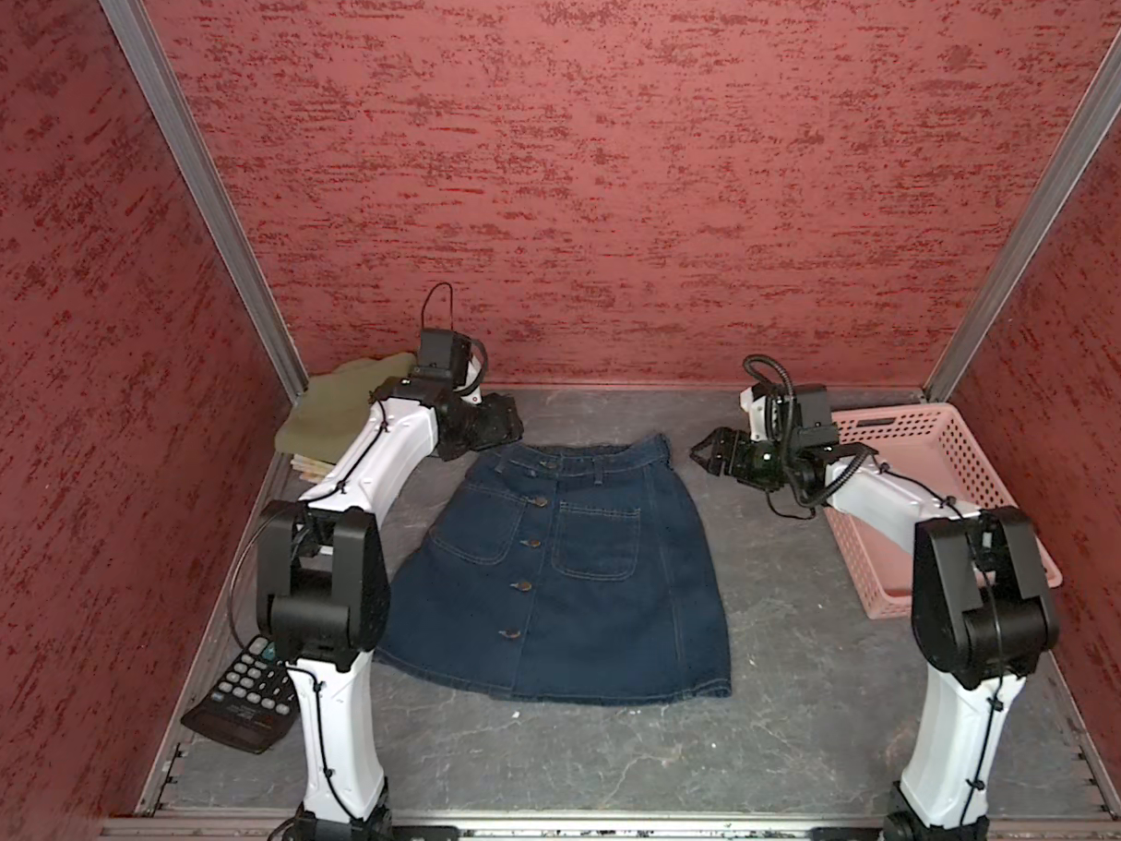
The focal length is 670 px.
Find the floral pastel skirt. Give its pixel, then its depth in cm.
(301, 462), 109.4 cm
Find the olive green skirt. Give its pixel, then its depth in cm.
(328, 408), 115.1 cm
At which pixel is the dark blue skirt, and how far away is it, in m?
(577, 571), 0.986 m
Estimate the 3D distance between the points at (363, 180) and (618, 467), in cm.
58.0
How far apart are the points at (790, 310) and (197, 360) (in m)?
0.929
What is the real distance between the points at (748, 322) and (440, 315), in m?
0.534
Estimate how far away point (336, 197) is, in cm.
98.1
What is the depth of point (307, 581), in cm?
55.9
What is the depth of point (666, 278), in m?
1.083
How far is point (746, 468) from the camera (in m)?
0.907
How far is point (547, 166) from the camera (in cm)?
93.8
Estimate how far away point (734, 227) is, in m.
1.018
